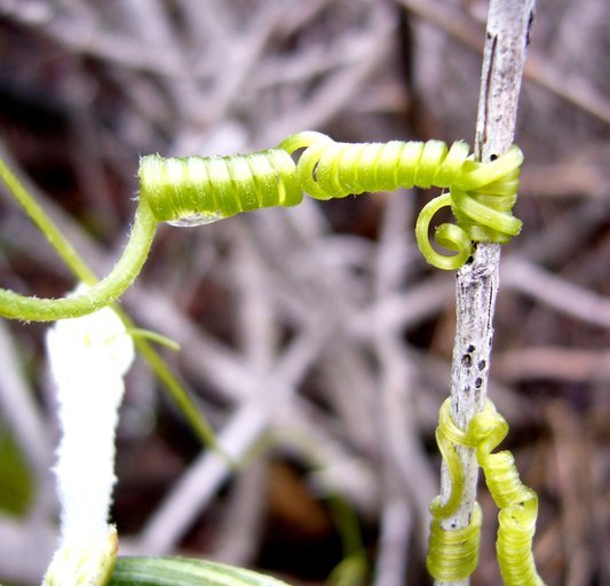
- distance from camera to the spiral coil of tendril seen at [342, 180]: 3 in
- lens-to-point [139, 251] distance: 3 in
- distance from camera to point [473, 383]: 3 in
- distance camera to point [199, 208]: 3 in
